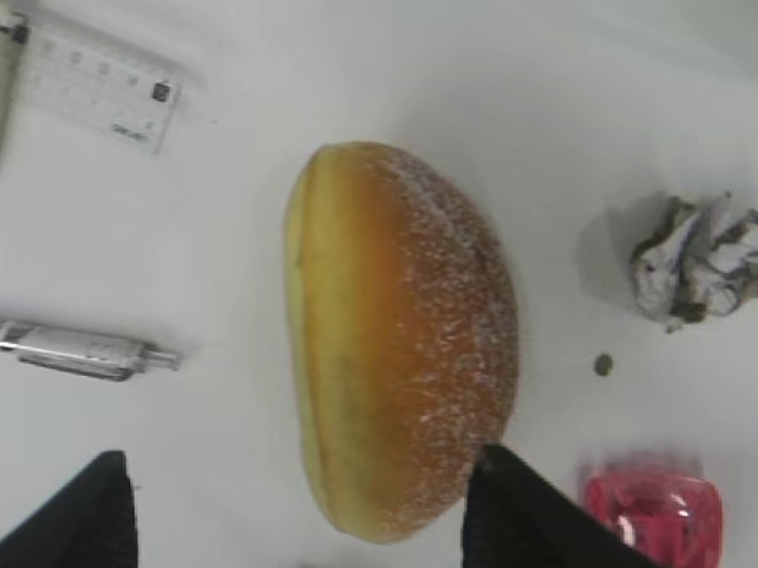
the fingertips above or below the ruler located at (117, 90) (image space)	Below
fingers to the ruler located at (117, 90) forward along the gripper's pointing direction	14.5 centimeters
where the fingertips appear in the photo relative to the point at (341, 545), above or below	Above
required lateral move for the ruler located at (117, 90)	Left
